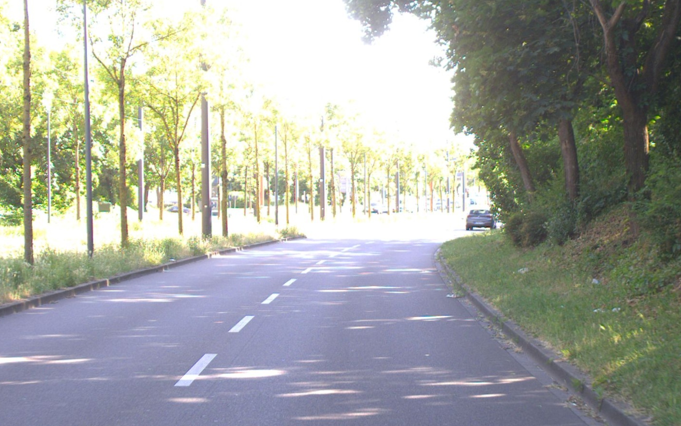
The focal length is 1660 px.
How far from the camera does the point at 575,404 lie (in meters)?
13.2

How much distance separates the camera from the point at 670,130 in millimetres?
31094

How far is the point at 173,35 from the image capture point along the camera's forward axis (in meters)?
40.9

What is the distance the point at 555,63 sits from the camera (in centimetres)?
2522

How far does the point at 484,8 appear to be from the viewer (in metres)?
26.0

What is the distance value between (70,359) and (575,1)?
1174cm

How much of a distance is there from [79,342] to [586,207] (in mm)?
18510

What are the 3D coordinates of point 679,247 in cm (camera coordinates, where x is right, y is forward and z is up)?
(410, 2004, -42)

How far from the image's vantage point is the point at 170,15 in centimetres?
3855

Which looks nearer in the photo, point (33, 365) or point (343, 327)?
point (33, 365)

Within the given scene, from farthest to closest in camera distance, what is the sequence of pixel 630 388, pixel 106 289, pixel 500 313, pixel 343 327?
pixel 106 289
pixel 500 313
pixel 343 327
pixel 630 388

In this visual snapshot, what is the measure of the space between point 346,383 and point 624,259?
34.5ft

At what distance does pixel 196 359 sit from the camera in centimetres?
1662

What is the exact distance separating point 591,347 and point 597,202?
61.8 feet

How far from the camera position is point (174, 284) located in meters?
31.9

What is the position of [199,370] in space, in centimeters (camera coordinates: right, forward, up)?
(-133, 1556, -146)

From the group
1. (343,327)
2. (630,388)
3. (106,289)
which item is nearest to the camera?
(630,388)

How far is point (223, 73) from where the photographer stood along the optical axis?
49233 mm

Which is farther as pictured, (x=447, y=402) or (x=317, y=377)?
(x=317, y=377)

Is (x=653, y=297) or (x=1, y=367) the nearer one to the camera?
(x=1, y=367)

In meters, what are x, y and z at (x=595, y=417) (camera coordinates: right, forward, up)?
(1.90, 12.35, -1.51)

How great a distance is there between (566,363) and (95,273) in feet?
52.2

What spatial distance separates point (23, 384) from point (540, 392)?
440 cm
